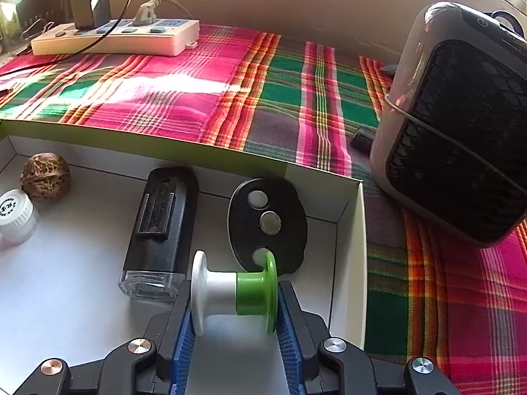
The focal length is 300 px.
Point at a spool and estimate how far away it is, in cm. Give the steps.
Location: (215, 292)
Endpoints: (190, 293), (277, 293)
Size in the image = 277 - 190 = 87 px
Real size ≈ 3.0 cm
Depth = focal length * real size / size in the image = 300 * 3.0 / 87 = 10.3 cm
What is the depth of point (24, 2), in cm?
32.7
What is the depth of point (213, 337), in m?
0.120
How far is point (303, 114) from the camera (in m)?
0.233
